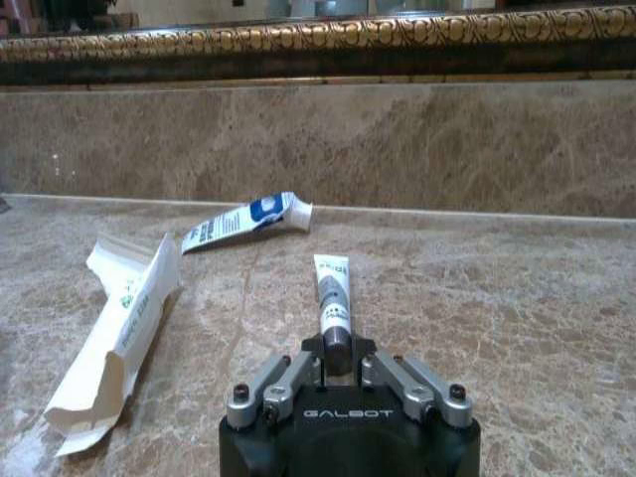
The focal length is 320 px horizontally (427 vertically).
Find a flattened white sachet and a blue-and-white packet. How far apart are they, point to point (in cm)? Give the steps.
Flattened white sachet: pixel (118, 337), depth ≈ 18.4 cm
Blue-and-white packet: pixel (246, 219), depth ≈ 37.4 cm
Gap in the image plane ≈ 6.9 cm
Depth gap = 37.4 - 18.4 = 19.0 cm
Distance = √(gap in the image plane² + depth gap²) = √(6.9² + 19.0²) = 20.2 cm
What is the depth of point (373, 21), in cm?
37.3
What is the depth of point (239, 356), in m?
0.234
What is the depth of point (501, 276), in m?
0.307
